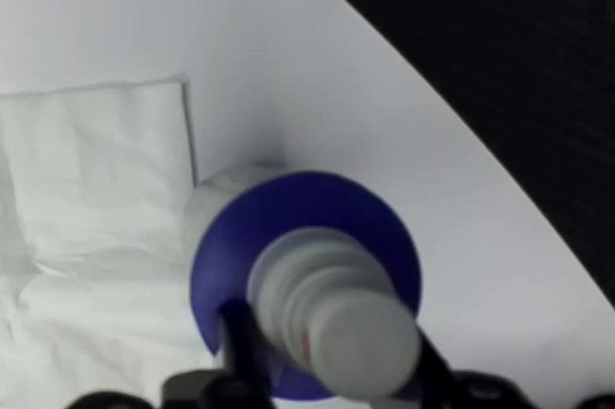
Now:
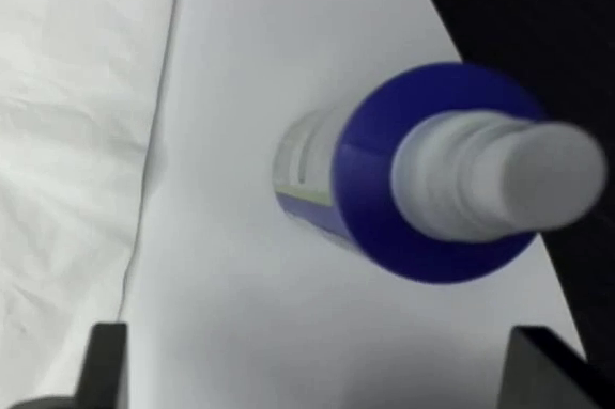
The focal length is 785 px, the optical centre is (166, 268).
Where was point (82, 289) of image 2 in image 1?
hidden
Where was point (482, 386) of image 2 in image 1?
[549, 378]
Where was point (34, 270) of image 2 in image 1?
hidden
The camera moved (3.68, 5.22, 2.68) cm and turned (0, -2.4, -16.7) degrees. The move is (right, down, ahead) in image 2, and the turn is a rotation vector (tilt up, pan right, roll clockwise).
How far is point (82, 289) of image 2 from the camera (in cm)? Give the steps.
Same point in image 1: hidden, so can't triangulate
Estimated depth ≈ 32.1 cm
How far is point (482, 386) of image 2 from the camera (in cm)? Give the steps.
Same point in image 1: (549, 378)
Lens distortion: small
Without the rotation = (549, 378) rotated by (0, 2.4, 16.7) degrees = (541, 493)
Disparity in y = 493 - 386 = 107 px
Pixels from centre = 493 - 268 = 225 px
Depth = (focal length * move down - pixels from centre * move ahead) / disparity = (785 * 5.22 - 225 * 2.68) / 107 = (4097.7 - 603) / 107 = 3494.7 / 107 = 32.7 cm
